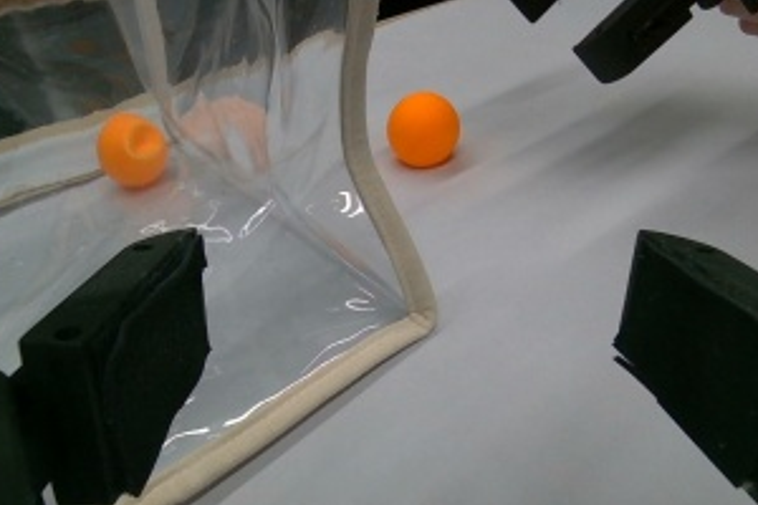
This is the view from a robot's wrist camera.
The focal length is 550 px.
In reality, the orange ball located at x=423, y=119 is 1.5 inches wide.
